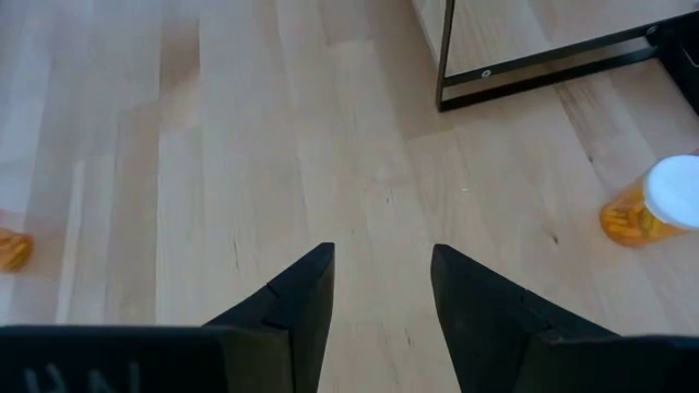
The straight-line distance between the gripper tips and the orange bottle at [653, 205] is 19.1 cm.
